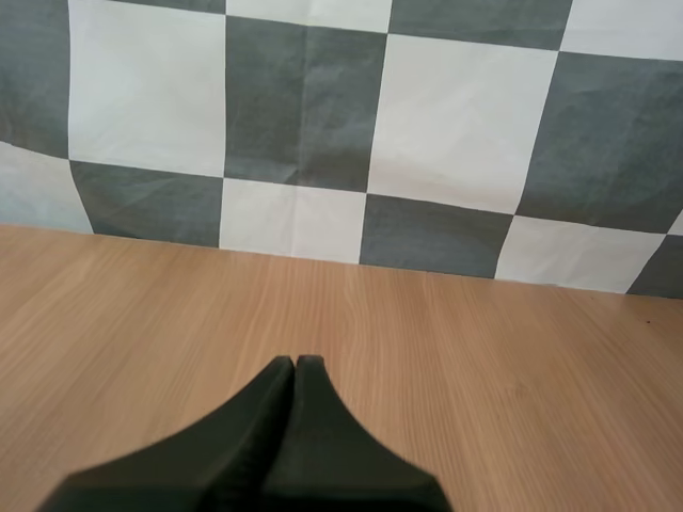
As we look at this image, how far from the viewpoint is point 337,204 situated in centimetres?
45.8

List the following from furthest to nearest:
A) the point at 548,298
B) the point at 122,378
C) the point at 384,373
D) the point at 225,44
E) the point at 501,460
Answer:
the point at 548,298, the point at 225,44, the point at 384,373, the point at 122,378, the point at 501,460

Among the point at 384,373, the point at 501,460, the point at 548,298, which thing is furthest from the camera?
the point at 548,298

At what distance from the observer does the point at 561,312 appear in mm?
439

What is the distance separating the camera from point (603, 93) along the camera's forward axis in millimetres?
385

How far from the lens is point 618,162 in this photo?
0.407m

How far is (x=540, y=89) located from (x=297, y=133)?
243mm

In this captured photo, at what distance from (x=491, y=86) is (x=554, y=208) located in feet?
0.471

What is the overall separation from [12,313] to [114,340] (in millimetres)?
94

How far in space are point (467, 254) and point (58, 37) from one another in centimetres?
47.9

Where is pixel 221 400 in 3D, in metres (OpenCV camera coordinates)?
(-0.086, 0.098, 0.288)

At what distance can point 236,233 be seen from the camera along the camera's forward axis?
18.47 inches

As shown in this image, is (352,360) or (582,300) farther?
(582,300)

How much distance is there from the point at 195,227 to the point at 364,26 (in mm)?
275

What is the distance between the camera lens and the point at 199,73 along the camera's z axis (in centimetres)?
41.6

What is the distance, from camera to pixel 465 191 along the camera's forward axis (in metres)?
0.439

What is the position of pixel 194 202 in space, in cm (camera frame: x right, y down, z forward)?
(-16.6, -6.5, 46.0)

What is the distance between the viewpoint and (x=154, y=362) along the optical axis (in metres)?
0.311

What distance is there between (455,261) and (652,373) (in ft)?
0.687

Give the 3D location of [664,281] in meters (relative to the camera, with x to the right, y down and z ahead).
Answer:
(0.369, 0.024, 0.472)

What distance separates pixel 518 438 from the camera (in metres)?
0.290

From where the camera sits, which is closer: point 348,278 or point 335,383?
point 335,383
